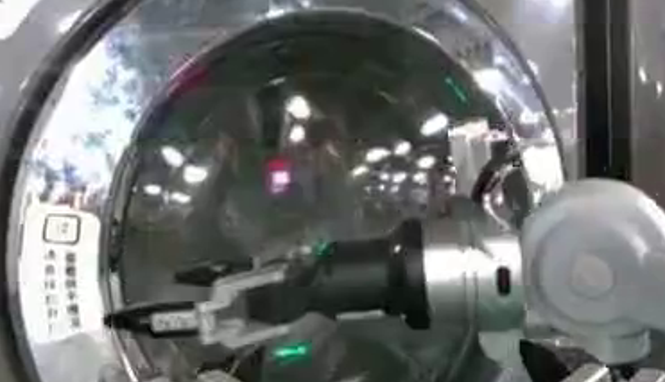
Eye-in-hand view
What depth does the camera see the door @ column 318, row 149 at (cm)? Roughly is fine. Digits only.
61
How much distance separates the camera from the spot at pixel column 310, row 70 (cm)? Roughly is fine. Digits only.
61
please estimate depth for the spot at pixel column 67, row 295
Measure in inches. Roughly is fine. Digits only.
20
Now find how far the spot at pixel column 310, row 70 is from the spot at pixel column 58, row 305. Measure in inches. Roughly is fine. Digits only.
13
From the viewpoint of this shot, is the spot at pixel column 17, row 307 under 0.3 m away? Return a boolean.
false
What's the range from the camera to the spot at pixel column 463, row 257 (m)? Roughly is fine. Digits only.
0.34
